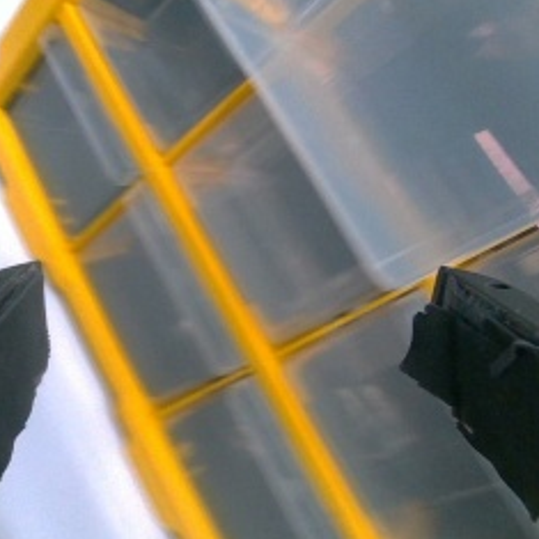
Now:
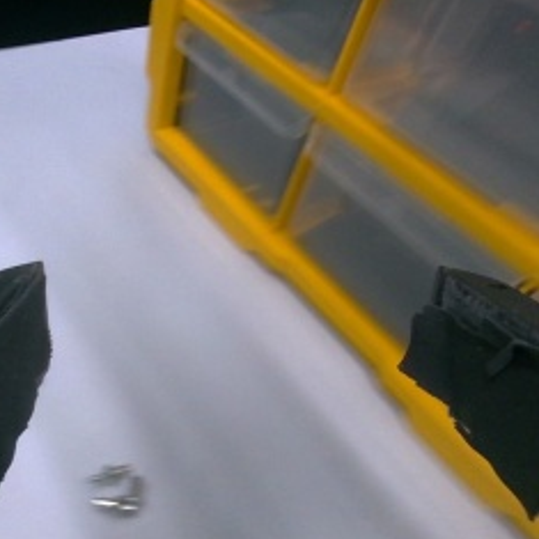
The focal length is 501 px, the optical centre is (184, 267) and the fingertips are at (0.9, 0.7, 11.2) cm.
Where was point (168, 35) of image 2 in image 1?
[34, 27]
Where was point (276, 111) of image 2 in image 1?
[112, 153]
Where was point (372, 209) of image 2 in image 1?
[161, 271]
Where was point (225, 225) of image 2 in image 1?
[22, 226]
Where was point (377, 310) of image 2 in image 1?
[131, 347]
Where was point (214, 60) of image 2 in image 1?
[71, 77]
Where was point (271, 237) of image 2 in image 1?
[64, 254]
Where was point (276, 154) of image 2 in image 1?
[96, 188]
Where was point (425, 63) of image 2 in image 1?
[235, 166]
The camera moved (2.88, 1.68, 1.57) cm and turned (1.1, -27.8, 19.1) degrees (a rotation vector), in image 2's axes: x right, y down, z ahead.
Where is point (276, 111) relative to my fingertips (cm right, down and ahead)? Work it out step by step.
In image 1: (112, 153)
Lens distortion: small
Without the rotation = (112, 153) rotated by (-1.1, 27.8, -19.1) degrees = (323, 149)
Parallax in x = 323 − 276 = 47 px
Pixels from centre = 323 − 184 = 139 px
Depth = (focal length × move right − pixels from centre × move ahead) ÷ parallax = (501 × 2.88 − 139 × 1.57) ÷ 47 = (1442.88 − 218.23) ÷ 47 = 1224.65 ÷ 47 = 26.1 cm
Right of the camera = (x − centre x) × depth ÷ focal length = (276 − 184) × 26.1 ÷ 501 = 4.8 cm
Down from the camera = (y − centre y) × depth ÷ focal length = (111 − 267) × 26.1 ÷ 501 = -8.1 cm
From the fingertips = (right, down, depth) − fingertips = (4.8, -8.1, 26.1) − (0.9, 0.7, 11.2) = (3.9, -8.8, 14.9) cm
Would the fingertips close on that exact spot? no
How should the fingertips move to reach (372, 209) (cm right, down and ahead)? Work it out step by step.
In image 1: (161, 271)
Lens distortion: small
Without the rotation = (161, 271) rotated by (-1.1, 27.8, -19.1) degrees = (419, 246)
Parallax in x = 419 − 372 = 47 px
Pixels from centre = 419 − 184 = 235 px
Depth = (focal length × move right − pixels from centre × move ahead) ÷ parallax = (501 × 2.88 − 235 × 1.57) ÷ 47 = (1442.88 − 368.95) ÷ 47 = 1073.93 ÷ 47 = 22.8 cm
Right of the camera = (x − centre x) × depth ÷ focal length = (372 − 184) × 22.8 ÷ 501 = 8.6 cm
Down from the camera = (y − centre y) × depth ÷ focal length = (209 − 267) × 22.8 ÷ 501 = -2.6 cm
From the fingertips = (right, down, depth) − fingertips = (8.6, -2.6, 22.8) − (0.9, 0.7, 11.2) = (7.7, -3.3, 11.6) cm
Would the fingertips close on that exact spot? no
